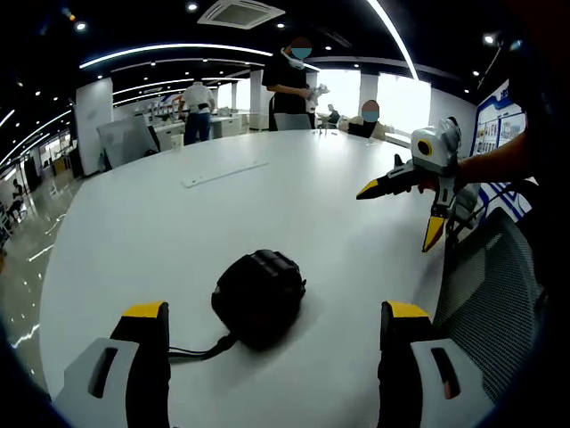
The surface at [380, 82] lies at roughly 355.7 cm from the camera.
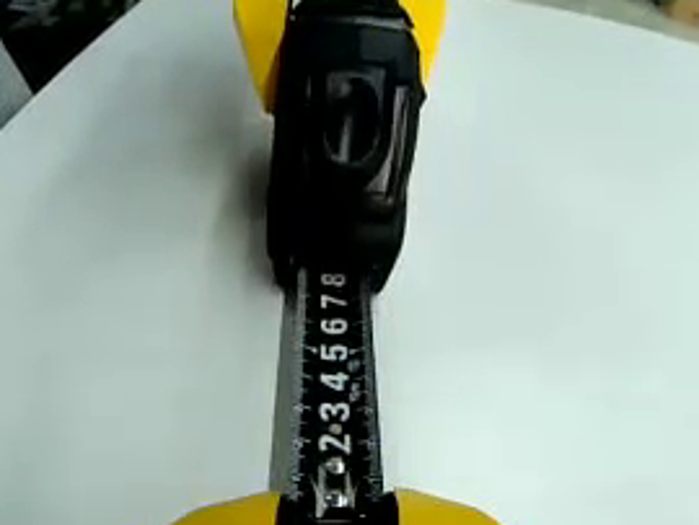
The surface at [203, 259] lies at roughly 19.9 cm from the camera.
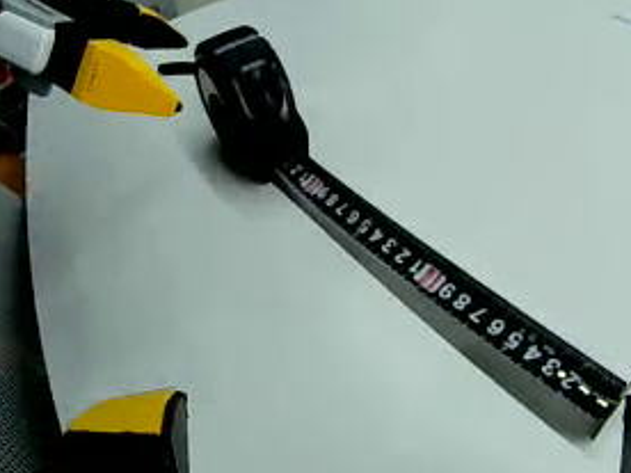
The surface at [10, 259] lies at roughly 32.0 cm from the camera.
